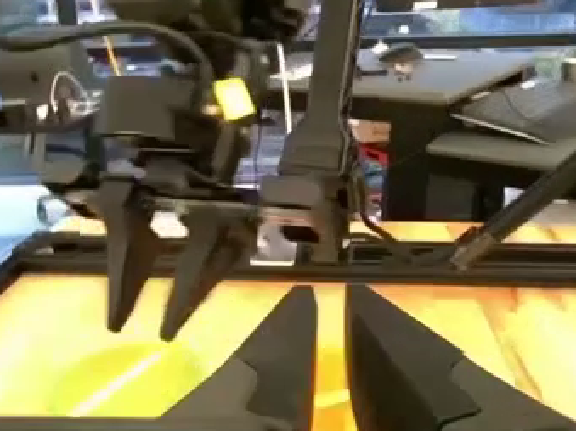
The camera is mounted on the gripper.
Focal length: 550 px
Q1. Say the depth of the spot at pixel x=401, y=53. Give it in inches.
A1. Seen from the camera, the spot at pixel x=401, y=53 lies at a depth of 48.7 in.

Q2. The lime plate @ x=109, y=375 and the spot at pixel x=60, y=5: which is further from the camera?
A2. Of the pair the lime plate @ x=109, y=375 and the spot at pixel x=60, y=5, the one farther out is the spot at pixel x=60, y=5.

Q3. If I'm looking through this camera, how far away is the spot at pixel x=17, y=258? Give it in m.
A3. Along the camera's viewing axis, the spot at pixel x=17, y=258 is 0.659 m out.

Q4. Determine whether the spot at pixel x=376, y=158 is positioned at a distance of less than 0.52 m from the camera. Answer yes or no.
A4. No.

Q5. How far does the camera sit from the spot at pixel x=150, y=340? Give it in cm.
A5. From where the picture was taken, the spot at pixel x=150, y=340 is about 53.0 cm away.

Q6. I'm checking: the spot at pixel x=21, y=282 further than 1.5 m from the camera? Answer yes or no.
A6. No.

